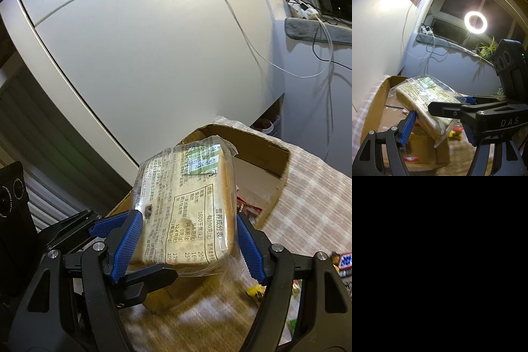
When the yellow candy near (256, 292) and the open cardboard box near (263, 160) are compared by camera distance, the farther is the open cardboard box.
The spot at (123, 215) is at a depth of 14cm.
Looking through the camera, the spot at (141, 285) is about 8cm away.
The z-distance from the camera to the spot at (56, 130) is 32cm.
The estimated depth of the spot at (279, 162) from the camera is 20cm.
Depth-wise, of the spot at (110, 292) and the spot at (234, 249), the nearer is the spot at (110, 292).
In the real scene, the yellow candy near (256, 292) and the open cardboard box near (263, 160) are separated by 19cm, point to point.
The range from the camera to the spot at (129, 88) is 26cm.
